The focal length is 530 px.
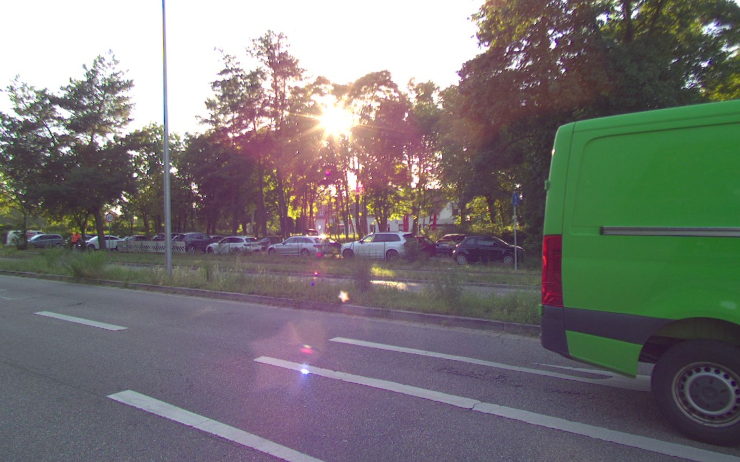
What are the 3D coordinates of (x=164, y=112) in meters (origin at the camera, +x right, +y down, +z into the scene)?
(-5.57, -3.14, 13.77)

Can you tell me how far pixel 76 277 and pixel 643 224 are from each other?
50.5ft

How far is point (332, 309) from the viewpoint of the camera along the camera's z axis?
9457mm

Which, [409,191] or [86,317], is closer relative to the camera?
[86,317]

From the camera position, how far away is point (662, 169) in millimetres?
4063

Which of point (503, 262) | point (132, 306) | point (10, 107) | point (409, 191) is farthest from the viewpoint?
point (409, 191)

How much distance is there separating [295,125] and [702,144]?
4655 centimetres

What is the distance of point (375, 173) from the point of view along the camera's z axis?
1722 inches

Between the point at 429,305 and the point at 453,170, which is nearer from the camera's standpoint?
the point at 429,305

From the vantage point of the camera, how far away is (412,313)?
28.2 ft

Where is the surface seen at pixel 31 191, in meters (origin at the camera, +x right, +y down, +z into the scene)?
(-23.16, -2.60, 33.82)

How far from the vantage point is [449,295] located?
865 cm

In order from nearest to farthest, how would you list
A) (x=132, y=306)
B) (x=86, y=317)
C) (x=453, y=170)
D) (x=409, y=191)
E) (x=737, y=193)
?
(x=737, y=193) < (x=86, y=317) < (x=132, y=306) < (x=453, y=170) < (x=409, y=191)

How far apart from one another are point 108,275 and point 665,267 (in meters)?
14.2

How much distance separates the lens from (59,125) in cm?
3782

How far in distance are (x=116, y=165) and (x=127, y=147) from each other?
6.70ft

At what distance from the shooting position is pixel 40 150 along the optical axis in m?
36.9

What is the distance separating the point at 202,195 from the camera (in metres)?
58.8

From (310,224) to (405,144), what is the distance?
58.3 feet

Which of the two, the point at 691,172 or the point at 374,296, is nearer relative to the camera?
the point at 691,172

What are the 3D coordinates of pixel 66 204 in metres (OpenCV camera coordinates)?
(-25.69, -2.16, 42.15)

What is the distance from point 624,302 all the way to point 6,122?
40.9 metres

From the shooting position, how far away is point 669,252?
13.0 ft
